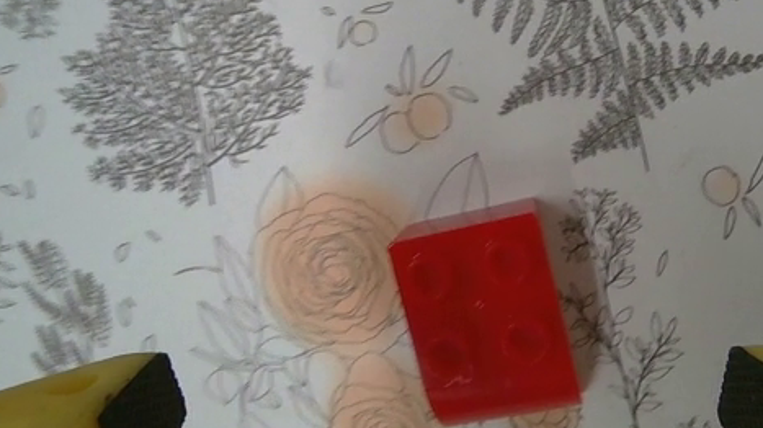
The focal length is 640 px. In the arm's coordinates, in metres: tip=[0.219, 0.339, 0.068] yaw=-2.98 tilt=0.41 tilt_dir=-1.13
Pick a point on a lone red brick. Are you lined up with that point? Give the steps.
Lone red brick: pixel (490, 309)
Spot straight below the gripper: (471, 307)
Error right in the picture ≈ 0.004 m
Error up in the picture ≈ -0.001 m
Picture right, in the arm's axes = (cos(yaw), sin(yaw)) = (cos(-2.98), sin(-2.98)) = (-0.987, -0.161)
Picture up, in the arm's axes = (-sin(yaw), cos(yaw)) = (0.161, -0.987)
Move = error right × picture right + error up × picture up = 0.004 × (-0.987, -0.161) + (-0.001) × (0.161, -0.987) = (-0.004, 0.000) m
Target = tip + move = (0.219, 0.339) + (-0.004, 0.000) = (0.215, 0.339) m
Distance to move = √((-0.004)² + 0.000²) = 0.004 m
Lined up (within 0.02 m)? 0.004 < 0.02, so yes
